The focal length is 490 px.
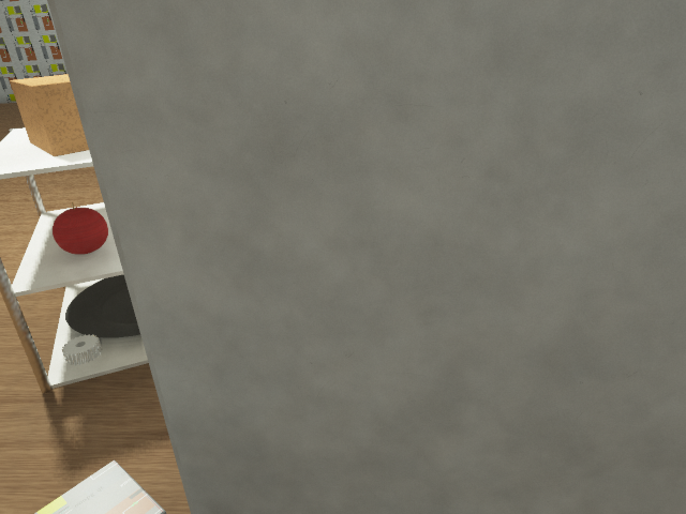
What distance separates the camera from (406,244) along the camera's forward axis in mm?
290

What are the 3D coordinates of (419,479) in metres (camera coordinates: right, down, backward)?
(0.058, 0.169, -0.374)

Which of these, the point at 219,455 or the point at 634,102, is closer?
the point at 634,102

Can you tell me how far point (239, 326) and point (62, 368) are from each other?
1.786ft

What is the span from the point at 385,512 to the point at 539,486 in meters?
0.122

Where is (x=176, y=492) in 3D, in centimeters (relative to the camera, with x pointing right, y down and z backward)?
(-18.3, 25.8, -54.2)

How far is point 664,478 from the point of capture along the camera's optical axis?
333mm

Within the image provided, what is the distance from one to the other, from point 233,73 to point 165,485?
475mm

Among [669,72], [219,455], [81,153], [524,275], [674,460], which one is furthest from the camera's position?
[81,153]

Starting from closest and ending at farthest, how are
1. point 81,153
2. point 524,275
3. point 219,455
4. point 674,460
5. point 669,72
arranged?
point 669,72
point 524,275
point 674,460
point 219,455
point 81,153

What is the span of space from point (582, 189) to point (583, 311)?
0.076 m

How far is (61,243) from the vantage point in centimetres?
70.4

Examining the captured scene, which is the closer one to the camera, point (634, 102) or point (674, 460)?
point (634, 102)

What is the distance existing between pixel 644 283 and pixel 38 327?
0.916 metres

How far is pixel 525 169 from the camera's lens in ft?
0.850

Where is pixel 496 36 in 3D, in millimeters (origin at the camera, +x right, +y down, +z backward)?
(73, -104, -234)

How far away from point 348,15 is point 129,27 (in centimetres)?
11.8

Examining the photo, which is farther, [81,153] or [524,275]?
[81,153]

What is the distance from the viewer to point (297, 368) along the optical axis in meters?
0.347

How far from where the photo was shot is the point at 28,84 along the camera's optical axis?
632 mm

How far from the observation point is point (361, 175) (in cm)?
27.6

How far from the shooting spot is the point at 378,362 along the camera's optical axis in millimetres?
332

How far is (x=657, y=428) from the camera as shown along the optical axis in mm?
317
